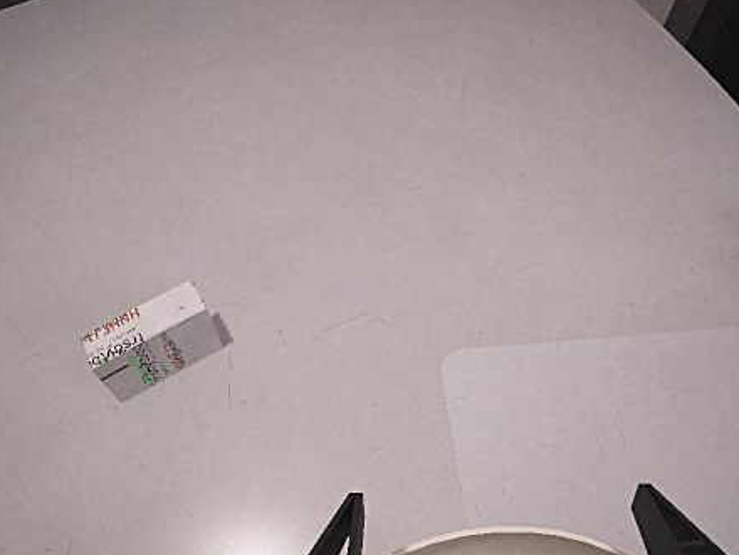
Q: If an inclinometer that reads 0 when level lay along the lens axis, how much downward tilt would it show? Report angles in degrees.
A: About 55°.
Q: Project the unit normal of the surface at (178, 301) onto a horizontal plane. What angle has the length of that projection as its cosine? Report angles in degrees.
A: About 90°.
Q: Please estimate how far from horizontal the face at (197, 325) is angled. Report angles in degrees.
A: About 90°.
